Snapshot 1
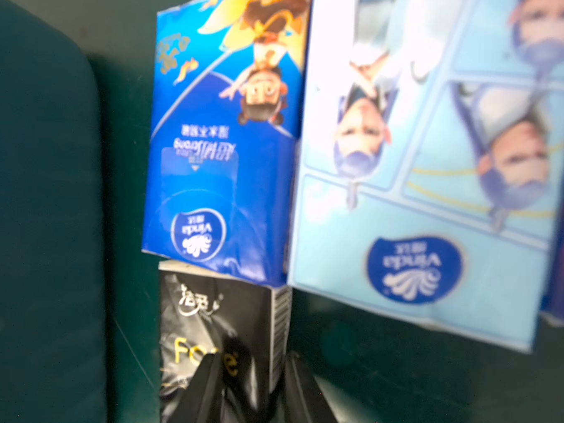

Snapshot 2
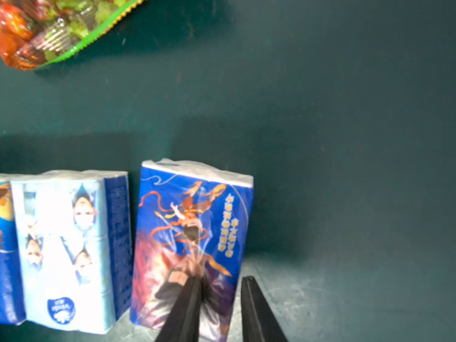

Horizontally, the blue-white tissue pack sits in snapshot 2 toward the left.
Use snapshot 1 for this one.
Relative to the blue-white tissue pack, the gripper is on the left.
